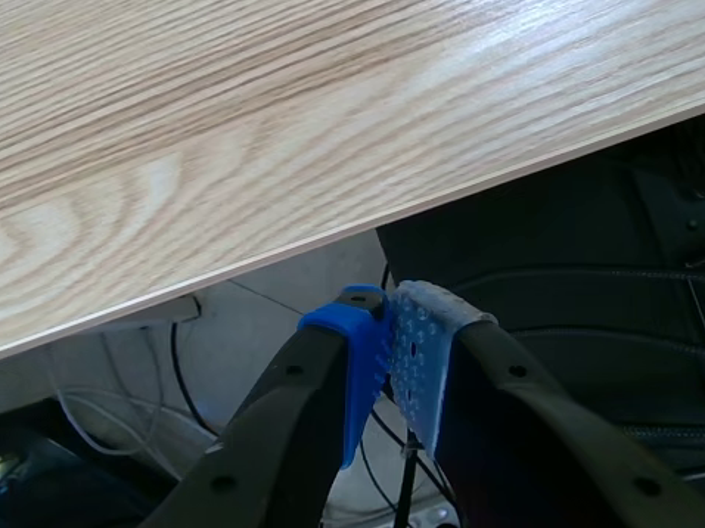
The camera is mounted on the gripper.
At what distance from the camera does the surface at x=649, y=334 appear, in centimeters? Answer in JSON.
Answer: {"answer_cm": 35.0}
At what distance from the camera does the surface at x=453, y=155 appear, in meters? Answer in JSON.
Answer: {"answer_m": 0.145}
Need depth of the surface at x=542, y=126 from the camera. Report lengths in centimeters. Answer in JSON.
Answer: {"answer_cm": 14.2}
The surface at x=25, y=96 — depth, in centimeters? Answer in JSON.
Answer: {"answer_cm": 16.0}
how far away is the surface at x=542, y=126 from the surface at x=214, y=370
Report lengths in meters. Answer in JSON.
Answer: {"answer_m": 0.821}
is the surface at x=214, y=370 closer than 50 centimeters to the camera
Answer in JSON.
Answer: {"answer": false}
